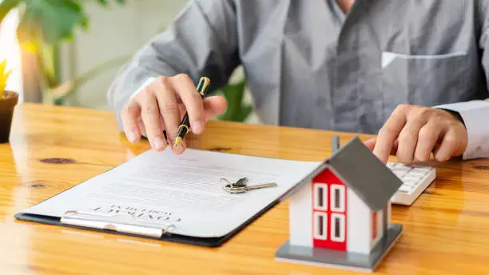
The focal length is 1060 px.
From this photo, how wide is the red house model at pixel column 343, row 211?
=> 12.2 centimeters
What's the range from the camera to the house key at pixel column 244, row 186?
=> 126.1 centimeters
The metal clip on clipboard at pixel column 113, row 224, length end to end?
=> 11.9 centimeters
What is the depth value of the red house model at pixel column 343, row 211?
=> 105.0 centimeters
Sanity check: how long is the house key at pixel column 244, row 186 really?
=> 6.5 centimeters
